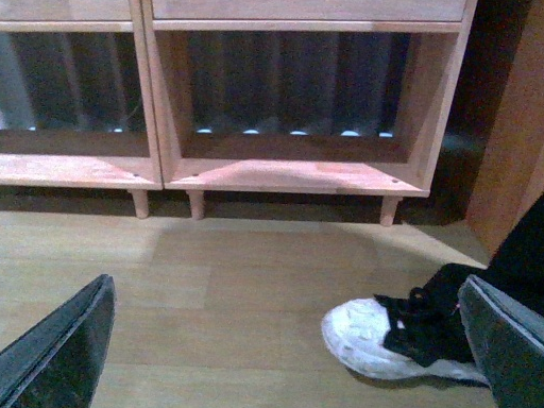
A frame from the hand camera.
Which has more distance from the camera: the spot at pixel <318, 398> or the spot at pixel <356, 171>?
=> the spot at pixel <356, 171>
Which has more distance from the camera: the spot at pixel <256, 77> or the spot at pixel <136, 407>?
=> the spot at pixel <256, 77>
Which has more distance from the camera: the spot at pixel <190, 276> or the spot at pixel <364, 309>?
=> the spot at pixel <190, 276>
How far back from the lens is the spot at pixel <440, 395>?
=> 688 millimetres
